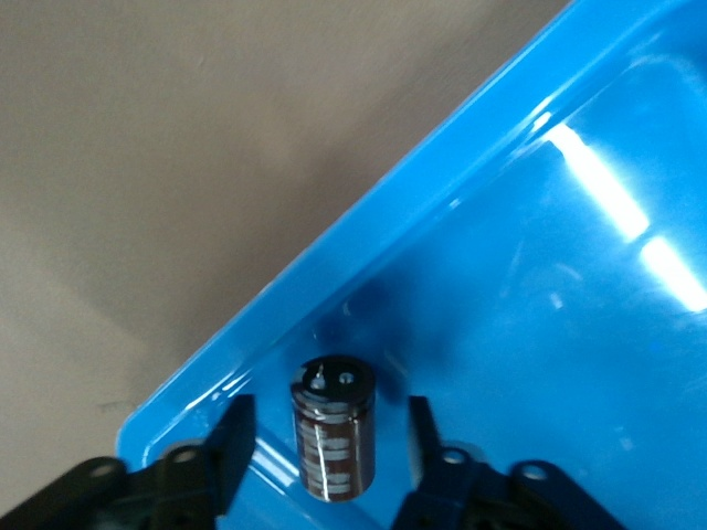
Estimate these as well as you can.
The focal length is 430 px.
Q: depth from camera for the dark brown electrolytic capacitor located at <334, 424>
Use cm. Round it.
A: Approximately 13 centimeters
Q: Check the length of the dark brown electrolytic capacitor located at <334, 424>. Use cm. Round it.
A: Approximately 5 centimeters
